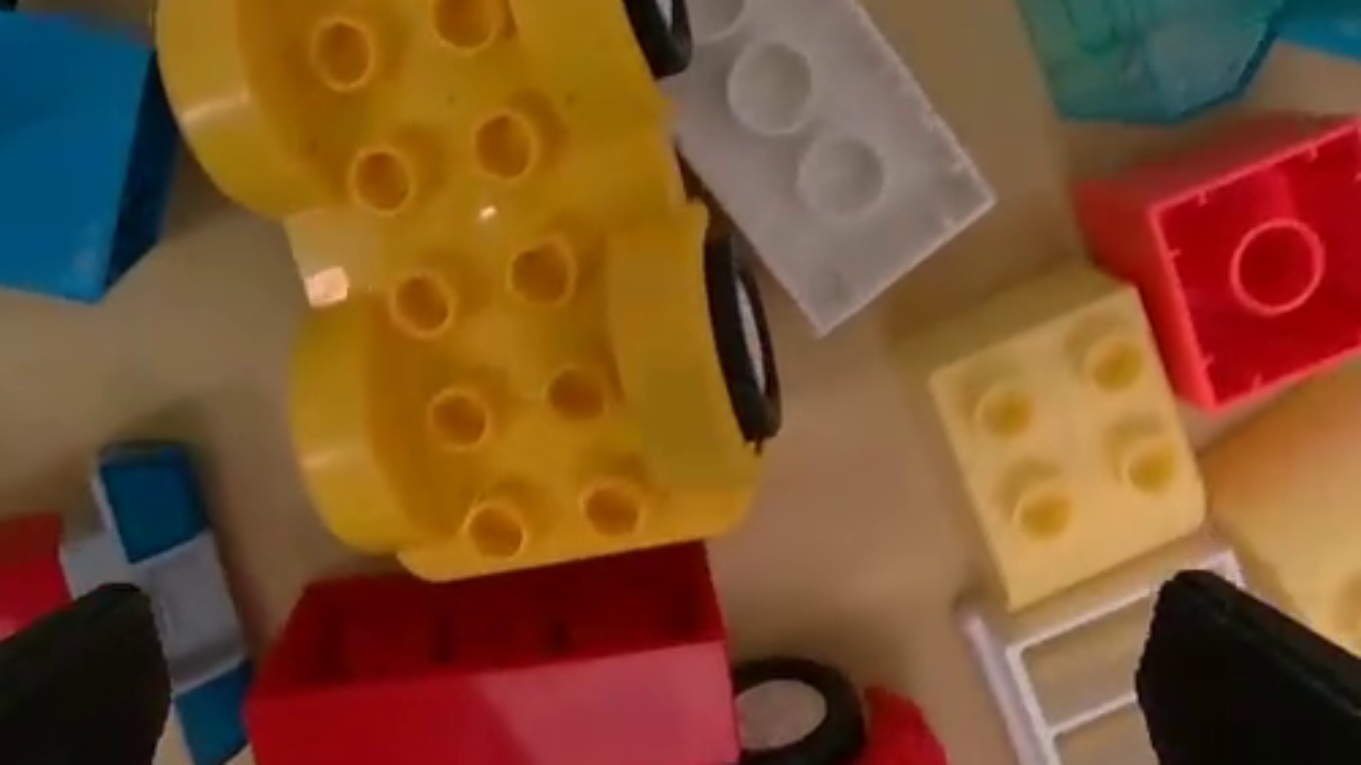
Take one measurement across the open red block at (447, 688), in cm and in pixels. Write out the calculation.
Physical span ≈ 6.5 cm
Endpoints: (248, 718), (725, 647)
Span in the image = sqrt((725 - 248)^2 + (718 - 647)^2) = 482 px
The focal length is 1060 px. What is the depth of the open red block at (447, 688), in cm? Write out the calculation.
Depth = focal length * physical span / span in the image = 1060 * 6.5 / 482 = 14.3 cm
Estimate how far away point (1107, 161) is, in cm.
16.7
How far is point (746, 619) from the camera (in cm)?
17.7
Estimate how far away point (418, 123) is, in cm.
13.0
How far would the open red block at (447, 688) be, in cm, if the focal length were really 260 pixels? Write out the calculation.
Depth = focal length * physical span / span in the image = 260 * 6.5 / 482 = 3.5 cm
